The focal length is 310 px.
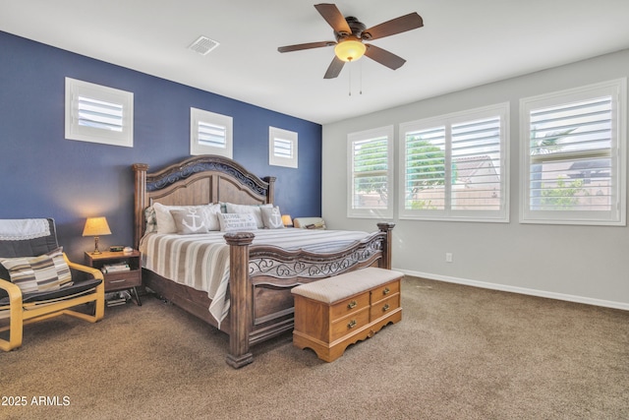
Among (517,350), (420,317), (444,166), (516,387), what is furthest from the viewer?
(444,166)

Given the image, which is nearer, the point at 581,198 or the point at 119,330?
the point at 119,330

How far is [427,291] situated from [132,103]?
4.40m

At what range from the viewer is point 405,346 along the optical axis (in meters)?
2.45

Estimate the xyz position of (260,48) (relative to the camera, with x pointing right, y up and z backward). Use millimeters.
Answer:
(-566, 1704, -3283)

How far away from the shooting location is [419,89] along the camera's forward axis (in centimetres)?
439

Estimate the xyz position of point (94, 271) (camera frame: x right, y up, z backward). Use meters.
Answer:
(-2.09, -0.59, -2.96)

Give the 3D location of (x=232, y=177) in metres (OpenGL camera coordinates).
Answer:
(-1.24, 0.49, -4.70)

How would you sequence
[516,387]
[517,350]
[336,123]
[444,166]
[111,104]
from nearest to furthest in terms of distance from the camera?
[516,387], [517,350], [111,104], [444,166], [336,123]

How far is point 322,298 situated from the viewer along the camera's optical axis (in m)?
2.19

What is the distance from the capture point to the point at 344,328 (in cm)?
232

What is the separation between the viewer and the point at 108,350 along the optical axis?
2.37 metres

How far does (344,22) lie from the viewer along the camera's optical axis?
230 cm

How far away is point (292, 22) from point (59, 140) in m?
2.75

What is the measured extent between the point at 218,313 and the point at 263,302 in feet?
1.10

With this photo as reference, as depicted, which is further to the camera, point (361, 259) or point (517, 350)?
point (361, 259)

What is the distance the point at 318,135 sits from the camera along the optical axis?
6324 millimetres

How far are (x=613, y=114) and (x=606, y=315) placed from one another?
214 cm

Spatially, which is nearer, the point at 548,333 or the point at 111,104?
the point at 548,333

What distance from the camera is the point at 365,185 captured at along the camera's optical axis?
563 centimetres

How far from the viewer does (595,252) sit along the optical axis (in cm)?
349

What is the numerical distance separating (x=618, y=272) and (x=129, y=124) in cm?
583

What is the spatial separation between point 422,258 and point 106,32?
481 cm
